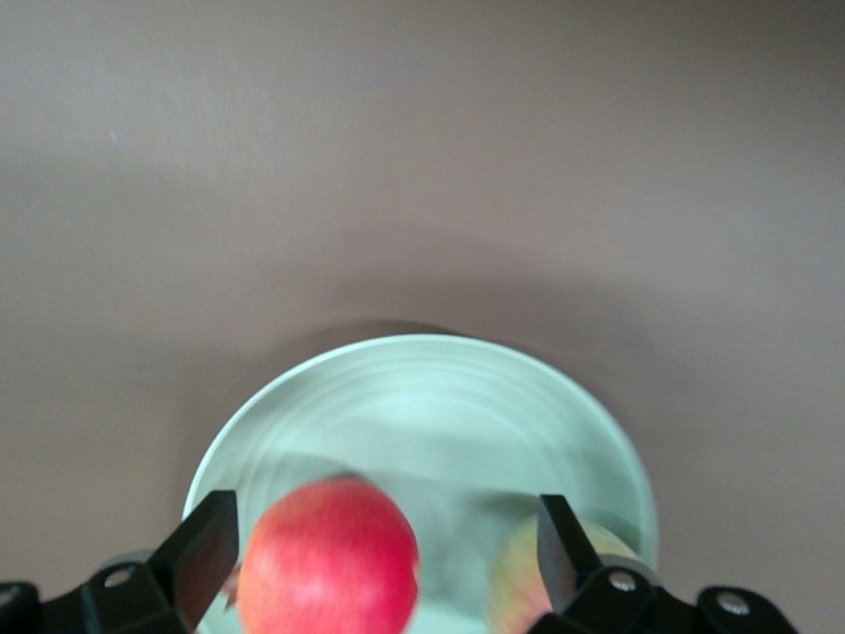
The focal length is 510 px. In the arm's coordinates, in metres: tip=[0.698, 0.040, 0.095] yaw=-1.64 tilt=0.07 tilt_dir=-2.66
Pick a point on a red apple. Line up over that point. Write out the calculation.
Red apple: at (333, 555)
Where the gripper would land: (395, 406)
Error right in the picture ≈ -0.023 m
Error up in the picture ≈ -0.032 m
Picture right, in the arm's axes = (cos(yaw), sin(yaw)) = (cos(-1.64), sin(-1.64)) = (-0.069, -0.998)
Picture up, in the arm's axes = (-sin(yaw), cos(yaw)) = (0.998, -0.069)
Move = error right × picture right + error up × picture up = -0.023 × (-0.069, -0.998) + (-0.032) × (0.998, -0.069) = (-0.030, 0.025) m
Goal = tip + move = (0.698, 0.040) + (-0.030, 0.025) = (0.668, 0.065) m
Distance to move = √((-0.030)² + 0.025²) = 0.039 m
Lined up to begin with (within 0.02 m)? 0.039 ≥ 0.02, so no
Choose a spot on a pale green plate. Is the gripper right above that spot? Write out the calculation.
Pale green plate: at (462, 425)
Where the gripper would land: (395, 406)
Error right in the picture ≈ 0.033 m
Error up in the picture ≈ -0.011 m
Picture right, in the arm's axes = (cos(yaw), sin(yaw)) = (cos(-1.64), sin(-1.64)) = (-0.069, -0.998)
Picture up, in the arm's axes = (-sin(yaw), cos(yaw)) = (0.998, -0.069)
Move = error right × picture right + error up × picture up = 0.033 × (-0.069, -0.998) + (-0.011) × (0.998, -0.069) = (-0.013, -0.032) m
Goal = tip + move = (0.698, 0.040) + (-0.013, -0.032) = (0.685, 0.008) m
Distance to move = √((-0.013)² + (-0.032)²) = 0.035 m
Lined up (within 0.02 m)? 0.035 ≥ 0.02, so no
